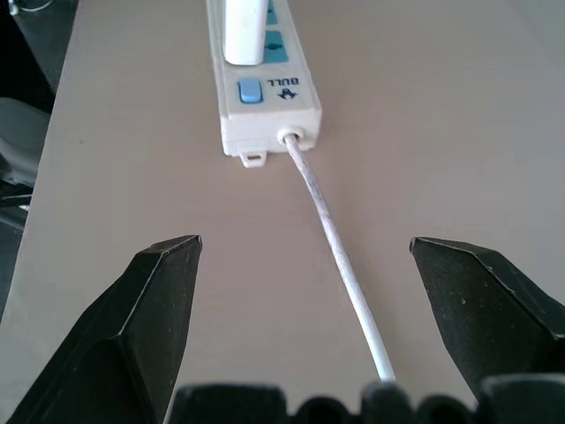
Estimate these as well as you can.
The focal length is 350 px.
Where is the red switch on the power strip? The switch on the power strip is blue, not red.
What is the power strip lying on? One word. Table
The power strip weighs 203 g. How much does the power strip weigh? The power strip weighs 203 g.
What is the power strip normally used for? Powering several electrical devices
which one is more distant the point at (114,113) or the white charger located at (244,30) point at (114,113)
